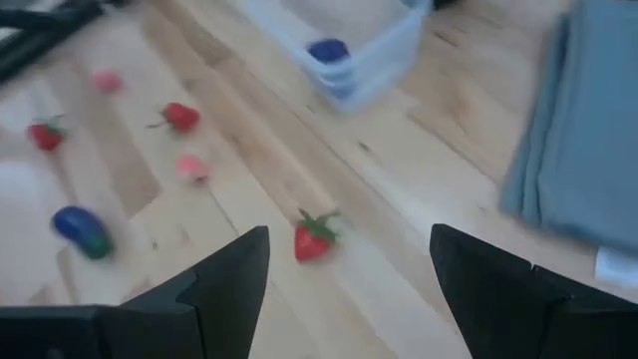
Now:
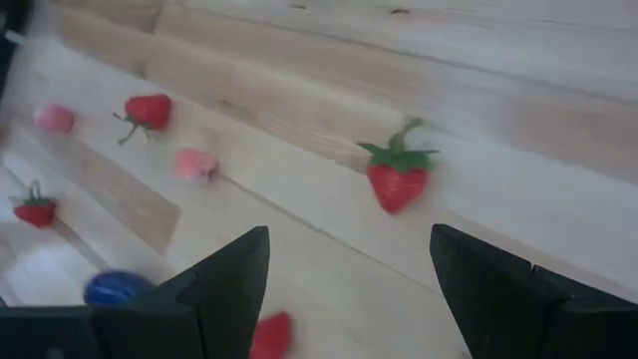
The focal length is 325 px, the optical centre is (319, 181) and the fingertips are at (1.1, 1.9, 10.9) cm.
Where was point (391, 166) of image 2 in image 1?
[310, 230]
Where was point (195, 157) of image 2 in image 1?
[195, 164]
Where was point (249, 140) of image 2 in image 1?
[236, 171]
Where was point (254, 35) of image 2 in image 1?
[275, 108]
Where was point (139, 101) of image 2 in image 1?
[179, 107]
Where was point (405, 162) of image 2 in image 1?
[319, 231]
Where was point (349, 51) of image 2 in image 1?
[325, 152]
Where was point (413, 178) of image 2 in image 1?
[319, 243]
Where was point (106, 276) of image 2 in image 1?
[72, 209]
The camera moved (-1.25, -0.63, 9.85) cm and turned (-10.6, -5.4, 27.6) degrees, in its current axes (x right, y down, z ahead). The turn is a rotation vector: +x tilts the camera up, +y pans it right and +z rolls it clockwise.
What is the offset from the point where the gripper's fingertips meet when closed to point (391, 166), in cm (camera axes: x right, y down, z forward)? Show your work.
In image 1: (310, 230)
Lens distortion: small
Corrected for the turn = (310, 230) rotated by (10.6, 5.4, -27.6) degrees = (349, 163)
Parallax in x = 349 - 391 = -42 px
Pixels from centre = 349 - 319 = 30 px
Depth = (focal length × move right - pixels from centre × move ahead) / parallax = (325 × (-1.25) - 30 × 9.85) / (-42) = (-406.25 - 295.5) / (-42) = -701.75 / (-42) = 16.7 cm
Right of the camera = (x - centre x) × depth / focal length = (391 - 319) × 16.7 / 325 = 3.7 cm
Down from the camera = (y - centre y) × depth / focal length = (166 - 181) × 16.7 / 325 = -0.8 cm
Offset = (right, down, depth) - fingertips = (3.7, -0.8, 16.7) - (1.1, 1.9, 10.9) = (2.6, -2.7, 5.8) cm
Between the fingers? no
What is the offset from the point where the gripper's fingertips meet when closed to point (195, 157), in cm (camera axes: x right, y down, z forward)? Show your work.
In image 1: (195, 164)
Lens distortion: small
Corrected for the turn = (195, 164) rotated by (10.6, 5.4, -27.6) degrees = (219, 158)
Parallax in x = 219 - 195 = 24 px
Pixels from centre = 219 - 319 = -100 px
Depth = (focal length × move right - pixels from centre × move ahead) / parallax = (325 × (-1.25) - (-100) × 9.85) / 24 = (-406.25 - (-985)) / 24 = 578.75 / 24 = 24.1 cm
Right of the camera = (x - centre x) × depth / focal length = (195 - 319) × 24.1 / 325 = -9.2 cm
Down from the camera = (y - centre y) × depth / focal length = (157 - 181) × 24.1 / 325 = -1.8 cm
Offset = (right, down, depth) - fingertips = (-9.2, -1.8, 24.1) - (1.1, 1.9, 10.9) = (-10.3, -3.7, 13.2) cm
Between the fingers? no
